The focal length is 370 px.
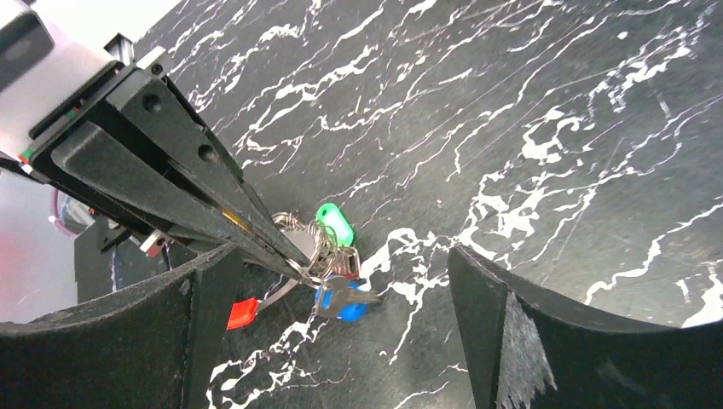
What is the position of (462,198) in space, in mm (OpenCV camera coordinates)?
(70, -7, 258)

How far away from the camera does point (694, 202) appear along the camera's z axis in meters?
0.200

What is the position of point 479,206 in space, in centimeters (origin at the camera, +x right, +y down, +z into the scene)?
(8.0, -0.1, 25.0)

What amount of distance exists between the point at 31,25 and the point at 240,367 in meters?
0.241

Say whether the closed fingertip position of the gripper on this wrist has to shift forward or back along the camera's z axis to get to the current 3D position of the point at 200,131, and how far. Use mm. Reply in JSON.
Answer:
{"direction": "forward", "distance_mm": 29}

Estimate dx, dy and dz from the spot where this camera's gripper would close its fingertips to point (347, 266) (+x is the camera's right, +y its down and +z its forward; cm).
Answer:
(-0.2, 2.0, 9.2)

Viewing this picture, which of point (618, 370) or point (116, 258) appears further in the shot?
point (116, 258)

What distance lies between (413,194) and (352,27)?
21.0cm

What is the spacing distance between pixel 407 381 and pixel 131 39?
2.259ft

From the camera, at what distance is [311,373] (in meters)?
0.254

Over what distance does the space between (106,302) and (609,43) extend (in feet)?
1.048

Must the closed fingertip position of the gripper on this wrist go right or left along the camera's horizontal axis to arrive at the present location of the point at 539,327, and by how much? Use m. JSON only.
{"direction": "right", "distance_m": 0.044}

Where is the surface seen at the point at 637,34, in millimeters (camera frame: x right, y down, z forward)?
(188, -119, 250)

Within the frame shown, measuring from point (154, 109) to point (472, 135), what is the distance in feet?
0.676

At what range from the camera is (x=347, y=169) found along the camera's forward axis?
1.019 feet

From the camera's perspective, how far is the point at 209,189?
0.596 feet

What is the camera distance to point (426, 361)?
22.7 cm

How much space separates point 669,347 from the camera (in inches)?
1.83

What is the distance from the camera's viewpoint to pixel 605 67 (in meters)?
0.250

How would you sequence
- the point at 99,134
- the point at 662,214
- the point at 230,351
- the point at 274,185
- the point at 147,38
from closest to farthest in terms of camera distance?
1. the point at 99,134
2. the point at 662,214
3. the point at 230,351
4. the point at 274,185
5. the point at 147,38

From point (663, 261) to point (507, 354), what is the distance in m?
0.165

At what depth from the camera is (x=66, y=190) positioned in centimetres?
16.7

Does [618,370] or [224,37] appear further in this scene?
[224,37]

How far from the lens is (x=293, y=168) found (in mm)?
337

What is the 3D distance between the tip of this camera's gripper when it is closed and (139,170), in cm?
9.9

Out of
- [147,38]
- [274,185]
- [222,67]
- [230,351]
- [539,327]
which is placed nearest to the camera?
[539,327]

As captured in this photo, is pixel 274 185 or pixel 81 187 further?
pixel 274 185
